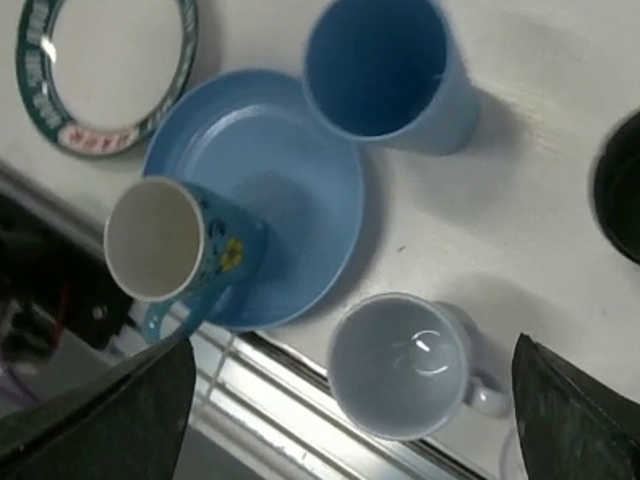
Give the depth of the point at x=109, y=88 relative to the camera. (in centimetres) 58.7 cm
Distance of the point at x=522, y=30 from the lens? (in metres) 0.439 m
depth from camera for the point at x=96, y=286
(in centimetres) 57.9 cm
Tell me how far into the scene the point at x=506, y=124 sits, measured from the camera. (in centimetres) 44.0 cm
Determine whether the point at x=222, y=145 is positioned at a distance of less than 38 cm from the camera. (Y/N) N
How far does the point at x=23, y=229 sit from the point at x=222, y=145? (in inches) 8.5 in
